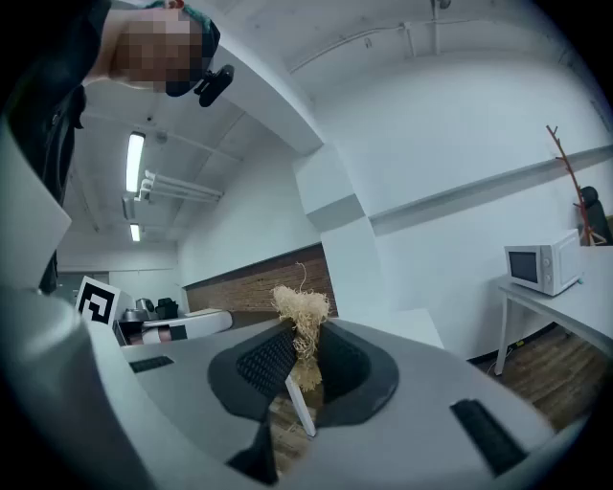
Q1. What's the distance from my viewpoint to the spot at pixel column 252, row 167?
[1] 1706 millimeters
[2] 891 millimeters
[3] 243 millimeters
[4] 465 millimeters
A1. 1

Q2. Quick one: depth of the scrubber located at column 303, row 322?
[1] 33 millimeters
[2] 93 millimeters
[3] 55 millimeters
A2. 2

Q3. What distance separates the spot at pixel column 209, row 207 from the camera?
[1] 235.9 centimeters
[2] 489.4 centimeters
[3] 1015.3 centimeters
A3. 1

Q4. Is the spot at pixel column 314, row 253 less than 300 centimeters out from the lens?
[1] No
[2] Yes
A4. 2

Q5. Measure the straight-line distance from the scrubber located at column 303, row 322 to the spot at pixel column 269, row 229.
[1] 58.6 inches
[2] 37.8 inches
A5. 1

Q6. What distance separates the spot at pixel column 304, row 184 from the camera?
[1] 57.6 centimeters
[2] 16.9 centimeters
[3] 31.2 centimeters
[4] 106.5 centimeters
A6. 4

